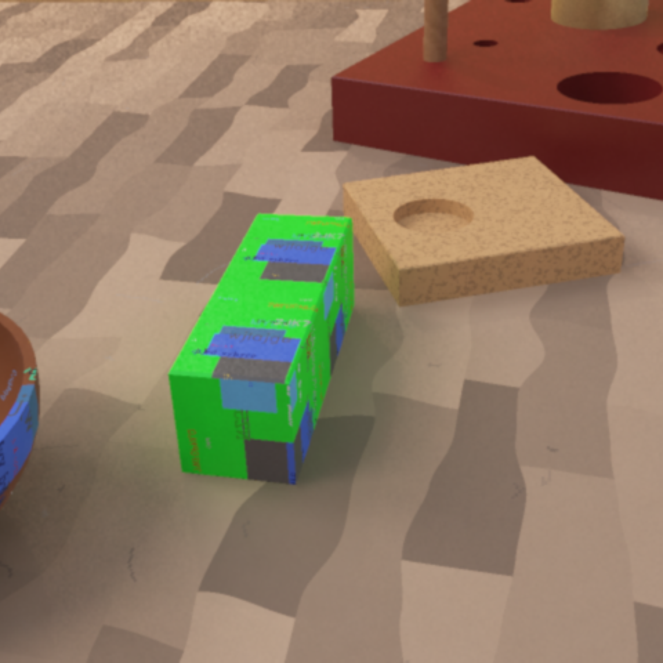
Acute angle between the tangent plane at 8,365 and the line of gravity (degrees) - 14°
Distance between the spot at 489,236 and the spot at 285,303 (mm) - 98 mm
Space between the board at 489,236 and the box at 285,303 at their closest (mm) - 14 mm
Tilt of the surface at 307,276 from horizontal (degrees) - 0°
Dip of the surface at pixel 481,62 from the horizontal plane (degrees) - 0°
